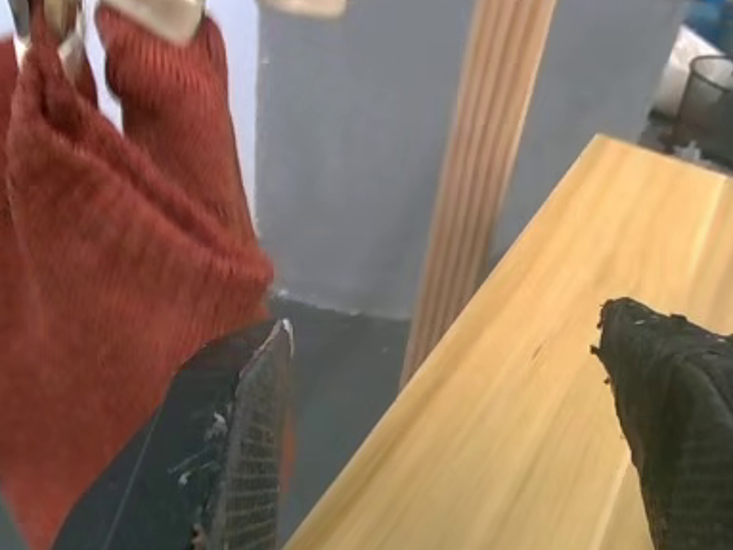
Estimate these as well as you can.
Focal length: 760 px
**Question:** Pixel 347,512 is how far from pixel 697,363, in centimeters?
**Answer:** About 21.5 cm.

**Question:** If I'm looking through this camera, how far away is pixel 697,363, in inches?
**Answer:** About 3.1 in.

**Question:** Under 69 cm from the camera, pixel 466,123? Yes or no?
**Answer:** Yes.

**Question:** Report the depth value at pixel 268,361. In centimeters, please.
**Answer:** About 8.7 cm.

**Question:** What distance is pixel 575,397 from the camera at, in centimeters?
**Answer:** About 33.5 cm.

